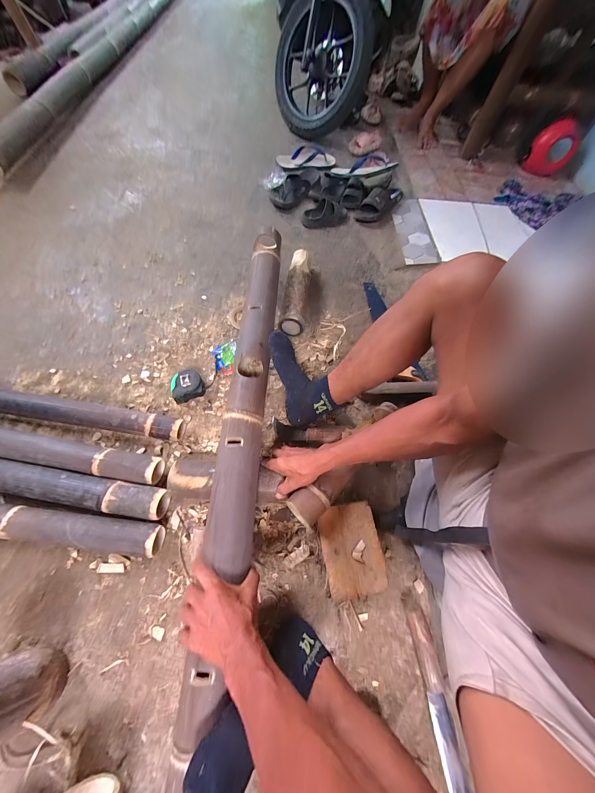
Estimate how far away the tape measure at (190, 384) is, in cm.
70.6
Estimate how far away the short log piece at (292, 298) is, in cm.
84.9
